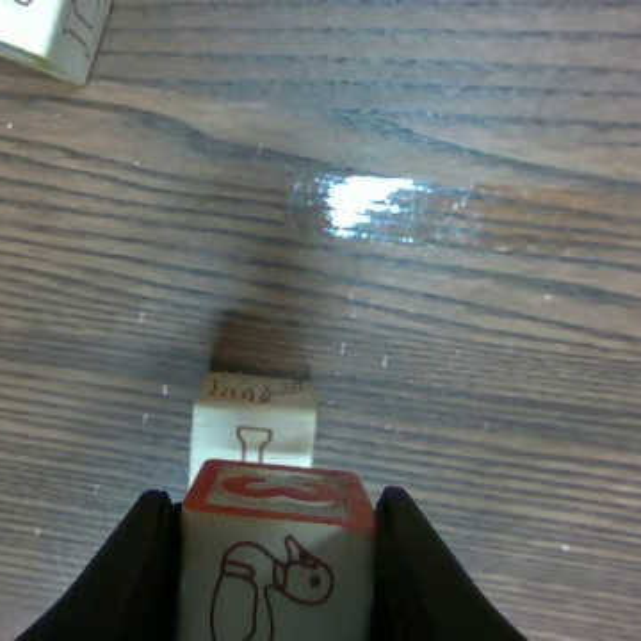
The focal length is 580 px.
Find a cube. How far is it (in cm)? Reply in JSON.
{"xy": [278, 519], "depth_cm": 8.2}
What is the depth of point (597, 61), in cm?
15.4
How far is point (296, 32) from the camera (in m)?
0.157
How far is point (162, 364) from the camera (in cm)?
17.1
